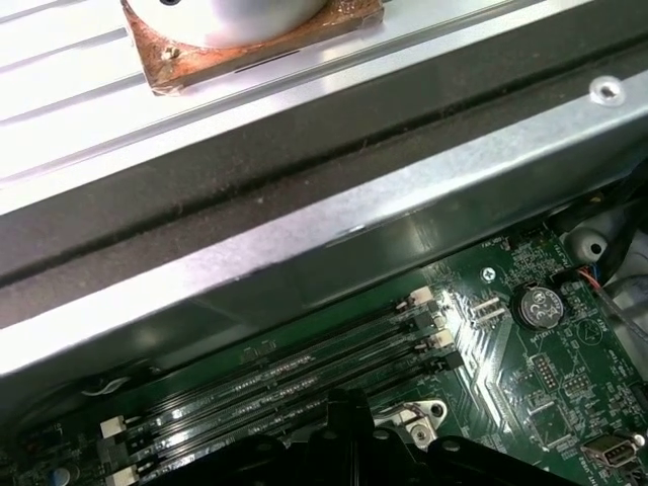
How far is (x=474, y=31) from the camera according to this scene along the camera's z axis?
265 mm

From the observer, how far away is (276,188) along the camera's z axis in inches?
1.98

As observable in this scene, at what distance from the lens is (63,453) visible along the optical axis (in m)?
0.177

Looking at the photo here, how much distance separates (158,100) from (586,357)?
0.278m

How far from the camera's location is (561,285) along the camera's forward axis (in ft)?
0.650

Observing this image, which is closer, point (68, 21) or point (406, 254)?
point (406, 254)

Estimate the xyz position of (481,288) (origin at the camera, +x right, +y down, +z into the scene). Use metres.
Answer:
(0.078, 0.020, 0.198)

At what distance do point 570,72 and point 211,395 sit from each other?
0.589 feet

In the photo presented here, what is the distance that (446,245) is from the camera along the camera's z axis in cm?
18.8

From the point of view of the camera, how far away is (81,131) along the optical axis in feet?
0.804

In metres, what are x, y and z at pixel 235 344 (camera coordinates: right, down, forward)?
(-0.042, 0.046, 0.190)

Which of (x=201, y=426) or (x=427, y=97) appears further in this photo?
(x=201, y=426)

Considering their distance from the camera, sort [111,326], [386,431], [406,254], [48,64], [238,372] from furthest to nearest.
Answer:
[48,64] > [238,372] > [406,254] > [386,431] > [111,326]

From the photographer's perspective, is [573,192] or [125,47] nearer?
[573,192]

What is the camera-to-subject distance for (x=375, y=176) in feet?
0.167

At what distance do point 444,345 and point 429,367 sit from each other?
1.2 cm

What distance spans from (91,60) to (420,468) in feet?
0.978

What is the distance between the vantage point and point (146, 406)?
0.181 meters

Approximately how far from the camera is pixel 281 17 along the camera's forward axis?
0.244 metres

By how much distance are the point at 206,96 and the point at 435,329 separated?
0.638 ft

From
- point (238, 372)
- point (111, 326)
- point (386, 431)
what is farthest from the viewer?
point (238, 372)

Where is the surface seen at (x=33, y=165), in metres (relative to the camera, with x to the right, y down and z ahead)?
(-0.175, -0.050, 0.239)

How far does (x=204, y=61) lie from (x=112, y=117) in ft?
0.220
